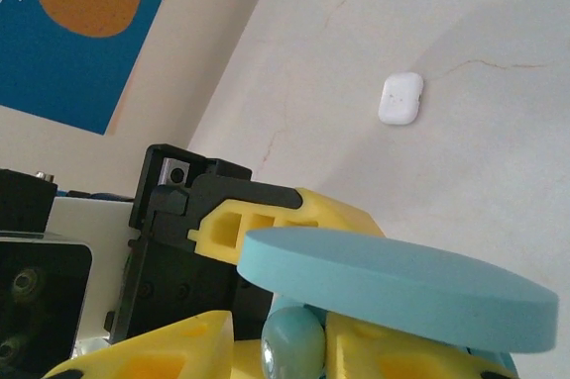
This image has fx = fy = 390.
(1) How long is the white case at pixel (x=400, y=98) (cm)?
Solution: 6.0 centimetres
(2) For my lab report, what is the width of the white case at pixel (x=400, y=98) (cm)?
Solution: 4.3 centimetres
(3) Can you tell how far the earbud at pixel (x=293, y=348) is from the camera (cm)?
Solution: 8.3 centimetres
(4) Which is farther away in this picture, the lid at pixel (x=404, y=289) or the white case at pixel (x=400, y=98)?
Solution: the white case
